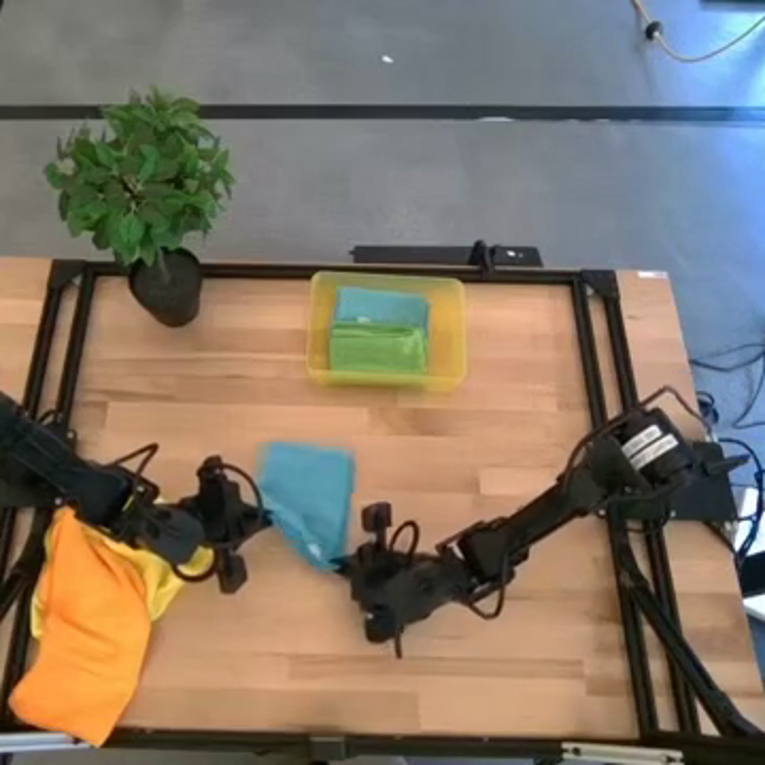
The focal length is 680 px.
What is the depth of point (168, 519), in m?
0.778
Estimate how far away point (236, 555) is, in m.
0.859
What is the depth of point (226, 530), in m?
0.887
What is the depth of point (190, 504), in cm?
87.4
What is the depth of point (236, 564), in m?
0.852
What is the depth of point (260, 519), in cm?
94.0
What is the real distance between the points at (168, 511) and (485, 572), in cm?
39.1
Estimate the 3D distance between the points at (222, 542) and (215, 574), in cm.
4.1
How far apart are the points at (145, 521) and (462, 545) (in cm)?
39.0
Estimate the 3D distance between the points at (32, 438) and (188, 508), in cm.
22.5
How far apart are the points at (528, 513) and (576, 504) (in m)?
0.072
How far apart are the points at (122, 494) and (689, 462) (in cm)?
63.0
